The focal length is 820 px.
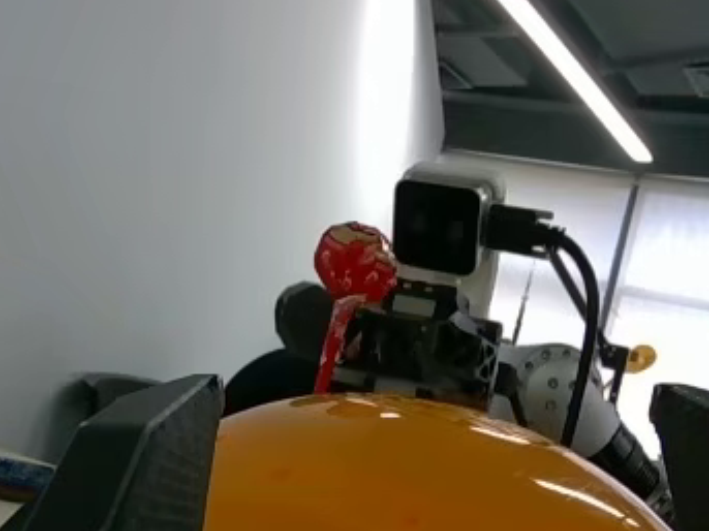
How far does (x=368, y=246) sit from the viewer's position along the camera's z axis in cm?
28.2

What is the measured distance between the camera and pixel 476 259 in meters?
0.342

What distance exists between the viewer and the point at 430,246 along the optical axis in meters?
0.346

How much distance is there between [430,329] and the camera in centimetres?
30.4

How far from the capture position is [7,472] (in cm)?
77.4

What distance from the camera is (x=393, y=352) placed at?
1.003ft

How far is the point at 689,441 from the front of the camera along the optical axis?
92 millimetres

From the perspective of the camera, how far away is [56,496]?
0.066 metres
